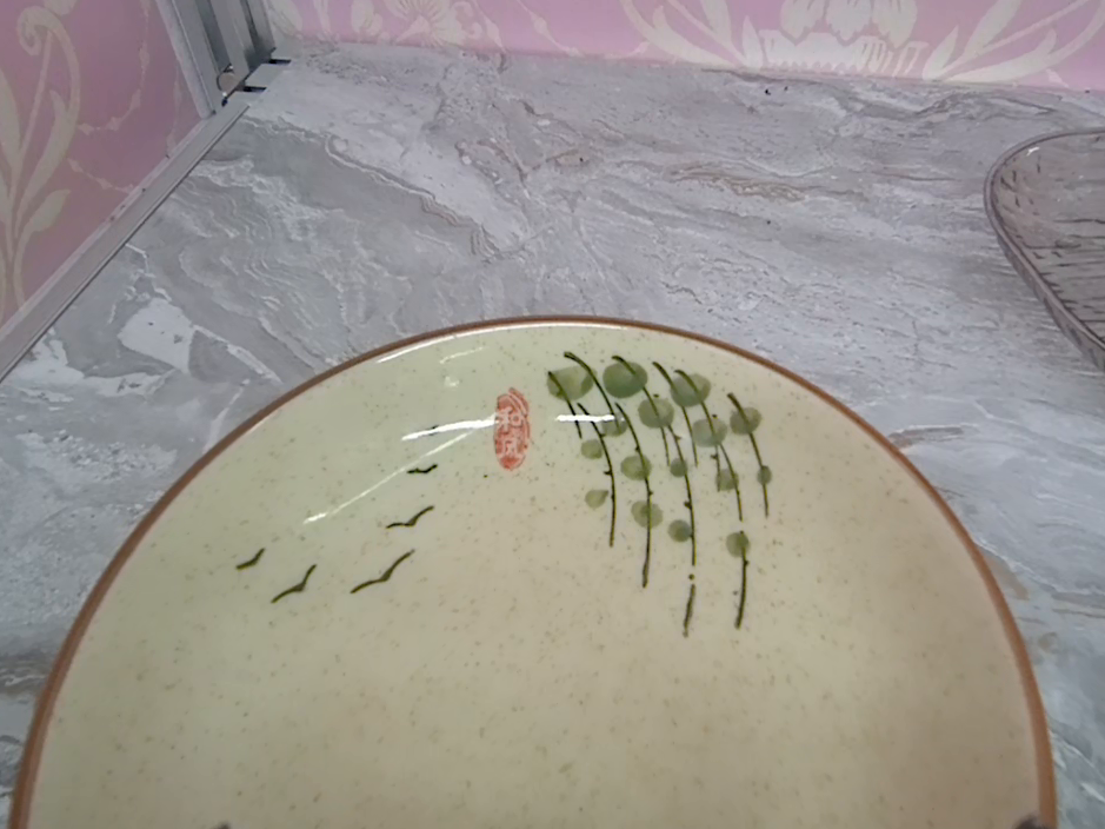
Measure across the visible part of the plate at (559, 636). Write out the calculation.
Real span: about 17.3 cm
Opposite edges: (33, 728), (1045, 728)
Apparent span = 1045 - 33 = 1012 px
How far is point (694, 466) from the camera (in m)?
0.201
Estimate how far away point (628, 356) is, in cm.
20.6
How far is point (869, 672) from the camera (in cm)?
16.5
